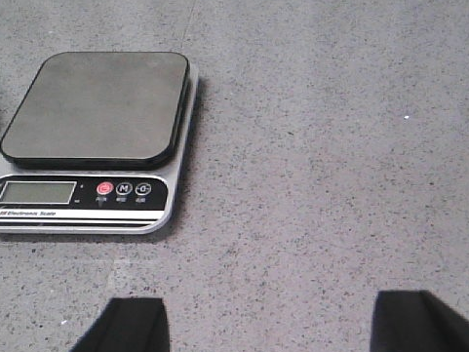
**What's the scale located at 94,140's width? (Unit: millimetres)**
I'd put it at 142 millimetres.

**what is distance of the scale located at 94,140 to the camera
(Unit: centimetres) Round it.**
Looks like 38 centimetres.

